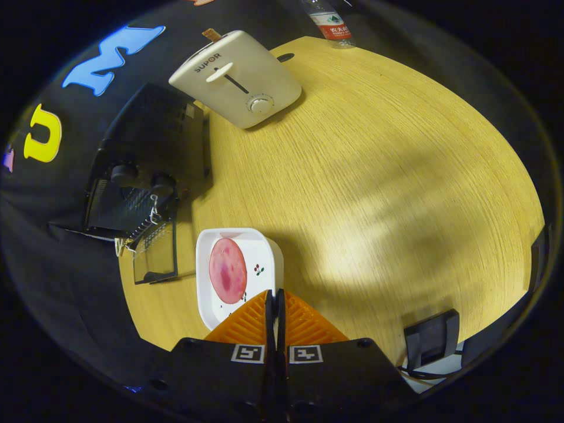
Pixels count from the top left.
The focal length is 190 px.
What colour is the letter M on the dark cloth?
Blue

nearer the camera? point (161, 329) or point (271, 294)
point (271, 294)

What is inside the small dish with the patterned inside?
A round pink item

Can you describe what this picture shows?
A fisheye view from above a gripper shows a wooden table with a Supor toaster, a black oven-like appliance with its door open, a bottle and a white dish, with colourful letters on dark cloth behind.

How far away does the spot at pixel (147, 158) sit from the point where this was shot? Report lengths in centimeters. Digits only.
20.5

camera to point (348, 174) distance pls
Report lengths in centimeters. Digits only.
20.6

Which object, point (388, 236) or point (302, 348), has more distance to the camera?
point (388, 236)

